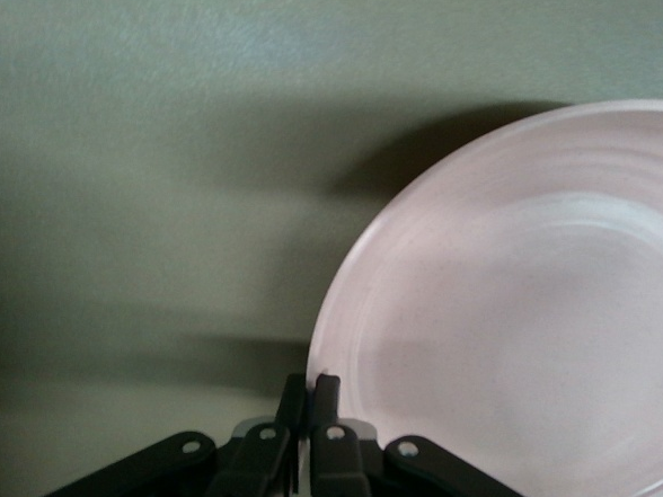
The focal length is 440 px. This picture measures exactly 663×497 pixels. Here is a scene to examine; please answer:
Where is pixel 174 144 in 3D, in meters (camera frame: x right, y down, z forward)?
(-0.053, -0.035, 0.148)

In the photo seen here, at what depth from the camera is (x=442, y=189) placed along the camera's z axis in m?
0.14

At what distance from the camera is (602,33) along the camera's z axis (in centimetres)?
13.6

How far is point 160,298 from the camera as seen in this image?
6.54 inches

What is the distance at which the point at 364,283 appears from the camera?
0.16 metres

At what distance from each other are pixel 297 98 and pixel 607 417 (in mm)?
177

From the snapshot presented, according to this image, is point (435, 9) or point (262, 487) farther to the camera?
point (435, 9)

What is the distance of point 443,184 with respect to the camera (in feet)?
0.46

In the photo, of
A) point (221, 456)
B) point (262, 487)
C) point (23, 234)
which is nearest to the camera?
point (262, 487)

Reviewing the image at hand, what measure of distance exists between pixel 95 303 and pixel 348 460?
0.12 m

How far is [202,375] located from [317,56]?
0.421 ft

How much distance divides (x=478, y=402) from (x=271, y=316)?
9.2cm

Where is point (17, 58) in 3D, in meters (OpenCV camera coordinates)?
(-0.099, -0.060, 0.139)

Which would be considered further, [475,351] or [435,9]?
[475,351]

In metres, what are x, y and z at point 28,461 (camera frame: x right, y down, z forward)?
(-0.132, 0.093, 0.191)

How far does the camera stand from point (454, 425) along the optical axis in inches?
7.12

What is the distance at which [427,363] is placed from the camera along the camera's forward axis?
0.562ft

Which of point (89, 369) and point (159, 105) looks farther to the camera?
point (89, 369)

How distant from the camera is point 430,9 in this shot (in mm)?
134

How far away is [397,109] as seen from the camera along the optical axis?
14.4 cm

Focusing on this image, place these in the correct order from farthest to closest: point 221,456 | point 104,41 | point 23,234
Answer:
point 23,234
point 104,41
point 221,456

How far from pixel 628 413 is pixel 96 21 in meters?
0.24
